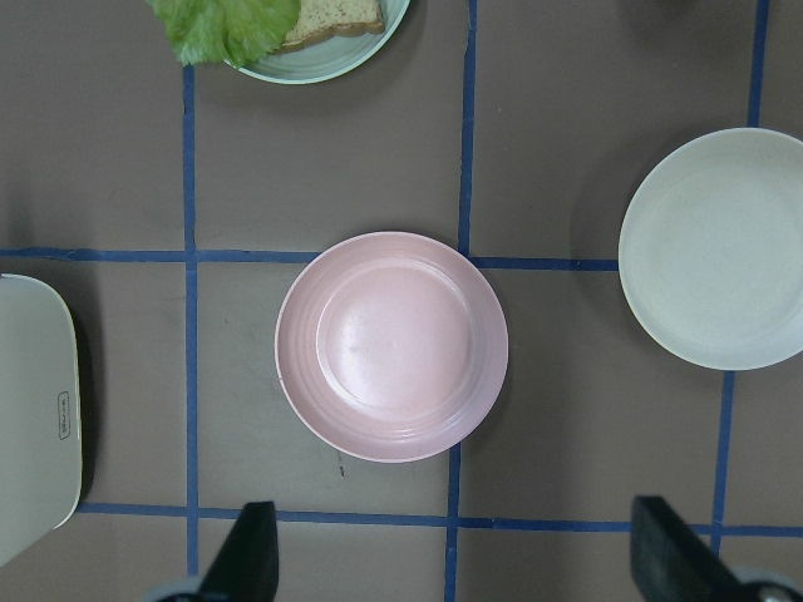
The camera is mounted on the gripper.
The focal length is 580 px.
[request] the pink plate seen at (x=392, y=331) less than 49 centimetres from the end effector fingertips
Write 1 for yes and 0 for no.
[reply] 1
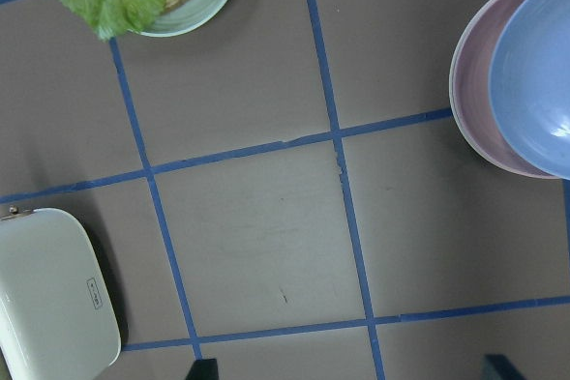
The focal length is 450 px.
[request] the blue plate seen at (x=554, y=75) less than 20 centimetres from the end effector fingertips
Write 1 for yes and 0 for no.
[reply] 0
